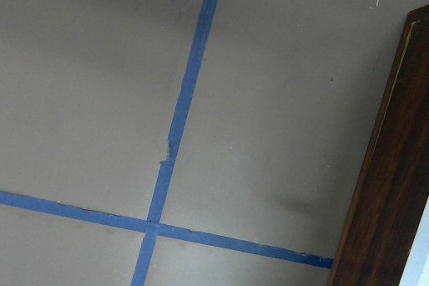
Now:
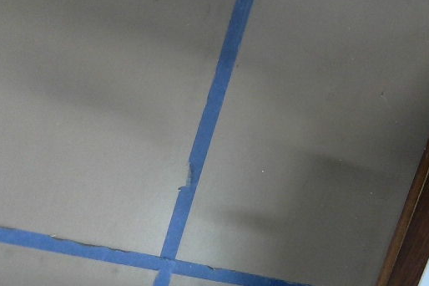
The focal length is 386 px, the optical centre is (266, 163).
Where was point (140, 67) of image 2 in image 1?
[125, 62]
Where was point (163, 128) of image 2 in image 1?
[145, 112]
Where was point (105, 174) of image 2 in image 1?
[99, 150]
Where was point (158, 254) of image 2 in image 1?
[145, 218]
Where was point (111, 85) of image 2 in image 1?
[102, 78]
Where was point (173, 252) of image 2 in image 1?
[157, 216]
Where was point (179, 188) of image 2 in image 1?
[161, 162]
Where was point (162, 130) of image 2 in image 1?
[145, 113]
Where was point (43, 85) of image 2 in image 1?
[48, 79]
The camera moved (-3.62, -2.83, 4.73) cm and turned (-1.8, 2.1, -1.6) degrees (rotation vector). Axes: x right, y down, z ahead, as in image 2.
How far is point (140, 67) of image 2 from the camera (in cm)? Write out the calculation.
Same point in image 1: (125, 62)
Lens distortion: small
With the camera's turn undone = (125, 62) rotated by (1.8, -2.1, 1.6) degrees = (111, 43)
Parallax in x = 111 - 140 = -29 px
Pixels from centre = 111 - 266 = -155 px
Depth = (focal length × move right - pixels from centre × move ahead) / parallax = (386 × (-3.62) - (-155) × 4.73) / (-29) = (-1397.32 - (-733.15)) / (-29) = -664.17 / (-29) = 22.9 cm
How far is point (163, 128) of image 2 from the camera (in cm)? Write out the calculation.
Same point in image 1: (145, 112)
Lens distortion: small
With the camera's turn undone = (145, 112) rotated by (1.8, -2.1, 1.6) degrees = (130, 95)
Parallax in x = 130 - 163 = -33 px
Pixels from centre = 130 - 266 = -136 px
Depth = (focal length × move right - pixels from centre × move ahead) / parallax = (386 × (-3.62) - (-136) × 4.73) / (-33) = (-1397.32 - (-643.28)) / (-33) = -754.04 / (-33) = 22.8 cm
